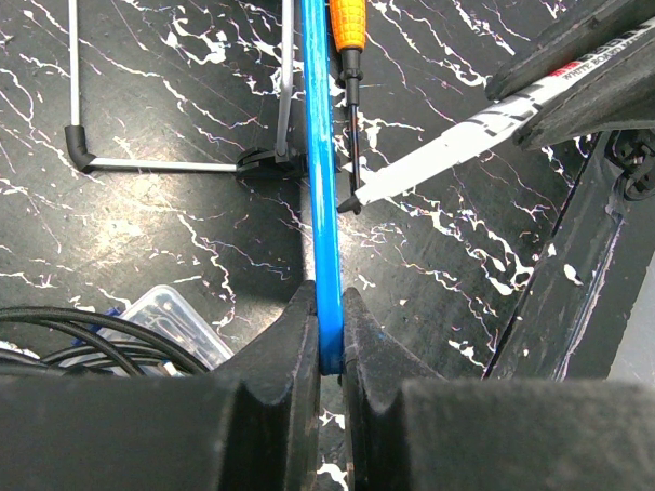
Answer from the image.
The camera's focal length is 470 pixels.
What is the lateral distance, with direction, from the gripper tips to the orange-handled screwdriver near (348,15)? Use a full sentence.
Seen from the wrist camera, the orange-handled screwdriver near (348,15) is offset from the fingertips by 9 mm right.

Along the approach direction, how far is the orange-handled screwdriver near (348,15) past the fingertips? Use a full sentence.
The axial distance from the jaws to the orange-handled screwdriver near (348,15) is 251 mm.

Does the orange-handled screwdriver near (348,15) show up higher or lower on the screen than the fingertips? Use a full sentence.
The orange-handled screwdriver near (348,15) is higher in the image.

